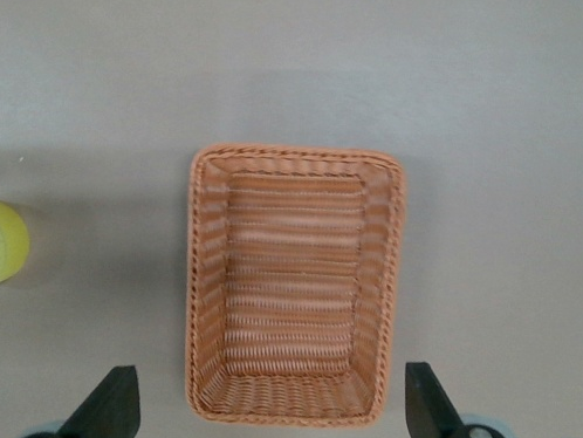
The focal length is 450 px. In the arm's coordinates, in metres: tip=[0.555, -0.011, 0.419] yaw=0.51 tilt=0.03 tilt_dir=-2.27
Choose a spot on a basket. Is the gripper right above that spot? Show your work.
Basket: pixel (295, 225)
Going straight down, the gripper lands at: (298, 213)
Offset right in the picture ≈ -0.004 m
Offset up in the picture ≈ -0.015 m
Picture right, in the arm's axes = (cos(yaw), sin(yaw)) = (cos(0.51), sin(0.51)) = (0.873, 0.488)
Picture up, in the arm's axes = (-sin(yaw), cos(yaw)) = (-0.488, 0.873)
Move = offset right * picture right + offset up * picture up = -0.004 * (0.873, 0.488) + (-0.015) * (-0.488, 0.873) = (0.004, -0.015) m
Goal = tip + move = (0.555, -0.011) + (0.004, -0.015) = (0.559, -0.026) m
Length of the move = sqrt(0.004^2 + (-0.015)^2) = 0.016 m
Lined up (within 0.02 m)? 0.016 < 0.02, so yes
